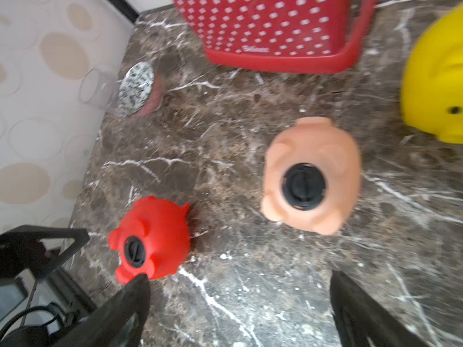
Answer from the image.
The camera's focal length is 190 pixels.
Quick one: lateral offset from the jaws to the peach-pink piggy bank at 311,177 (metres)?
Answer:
Roughly 0.069 metres right for the peach-pink piggy bank at 311,177.
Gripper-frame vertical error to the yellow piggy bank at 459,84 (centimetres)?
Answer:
In the gripper's own frame, the vertical correction needed to align with the yellow piggy bank at 459,84 is 7.8 centimetres up.
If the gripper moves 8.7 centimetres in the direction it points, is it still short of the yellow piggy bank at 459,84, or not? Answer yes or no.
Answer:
yes
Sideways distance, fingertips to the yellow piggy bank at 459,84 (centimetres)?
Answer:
17.6 centimetres right, roughly.
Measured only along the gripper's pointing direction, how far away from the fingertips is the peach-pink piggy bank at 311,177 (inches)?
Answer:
Still 4.2 inches.
